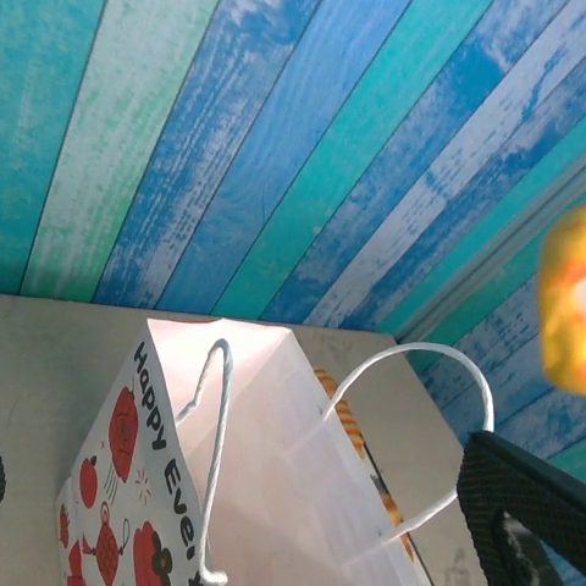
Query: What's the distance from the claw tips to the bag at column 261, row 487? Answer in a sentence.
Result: Distance from the claw tips to the bag at column 261, row 487 is estimated at 10.4 inches.
